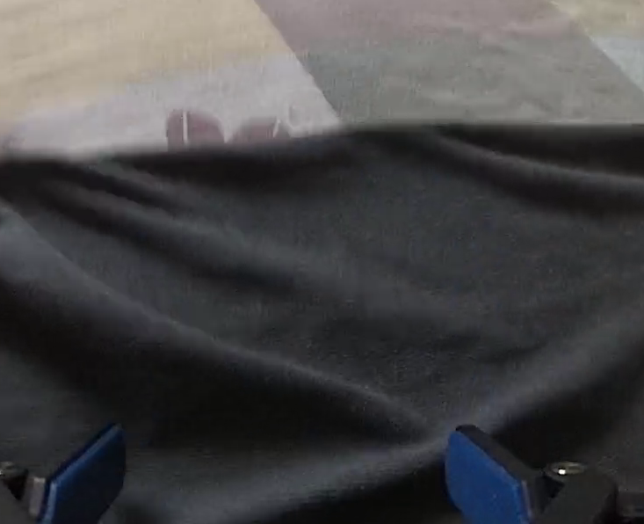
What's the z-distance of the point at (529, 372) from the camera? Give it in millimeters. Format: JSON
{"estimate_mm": 209}
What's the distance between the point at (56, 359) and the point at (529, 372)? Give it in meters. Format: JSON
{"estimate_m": 0.148}
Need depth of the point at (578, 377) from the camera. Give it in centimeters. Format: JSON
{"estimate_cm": 21.3}
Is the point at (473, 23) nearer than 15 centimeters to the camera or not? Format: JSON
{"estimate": false}
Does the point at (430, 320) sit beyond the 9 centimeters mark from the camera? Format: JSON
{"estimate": true}
